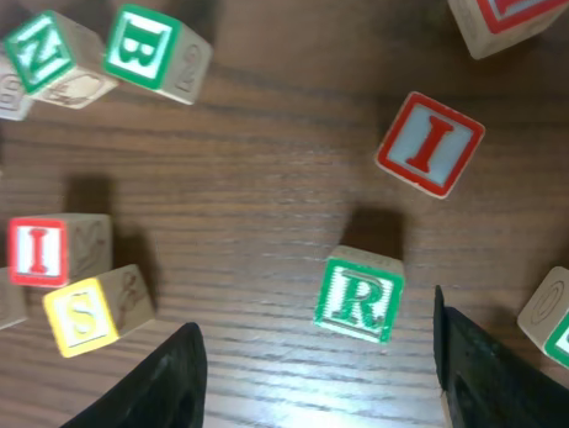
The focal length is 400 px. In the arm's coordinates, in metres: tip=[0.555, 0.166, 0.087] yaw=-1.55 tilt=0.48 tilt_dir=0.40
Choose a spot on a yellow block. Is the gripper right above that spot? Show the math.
Yellow block: at (75, 304)
Spot straight below the gripper: (338, 299)
Error right in the picture ≈ -0.115 m
Error up in the picture ≈ -0.009 m
Picture right, in the arm's axes = (cos(yaw), sin(yaw)) = (cos(-1.55), sin(-1.55)) = (0.021, -1.000)
Picture up, in the arm's axes = (-sin(yaw), cos(yaw)) = (1.000, 0.021)
Move = error right * picture right + error up * picture up = -0.115 * (0.021, -1.000) + (-0.009) * (1.000, 0.021) = (-0.011, 0.115) m
Goal = tip + move = (0.555, 0.166) + (-0.011, 0.115) = (0.544, 0.281) m
Distance to move = sqrt((-0.011)^2 + 0.115^2) = 0.116 m
Lined up (within 0.02 m)? 0.116 >= 0.02, so no
